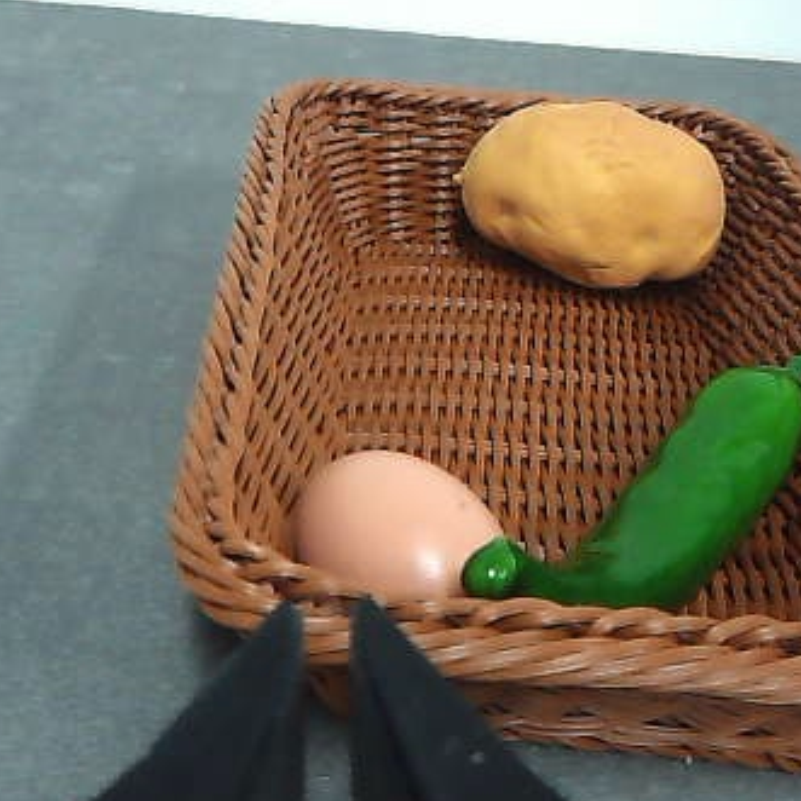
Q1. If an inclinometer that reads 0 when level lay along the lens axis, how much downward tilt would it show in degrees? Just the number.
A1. 35

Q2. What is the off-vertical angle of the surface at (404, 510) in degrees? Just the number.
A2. 79

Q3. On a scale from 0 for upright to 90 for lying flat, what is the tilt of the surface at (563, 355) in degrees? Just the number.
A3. 89

